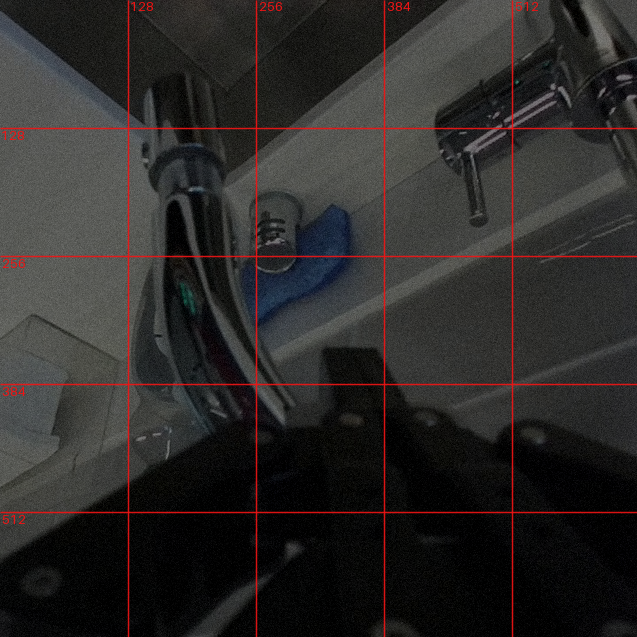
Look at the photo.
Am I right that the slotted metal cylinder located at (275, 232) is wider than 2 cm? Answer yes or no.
Yes
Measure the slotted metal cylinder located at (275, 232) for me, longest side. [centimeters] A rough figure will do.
Roughly 7 cm
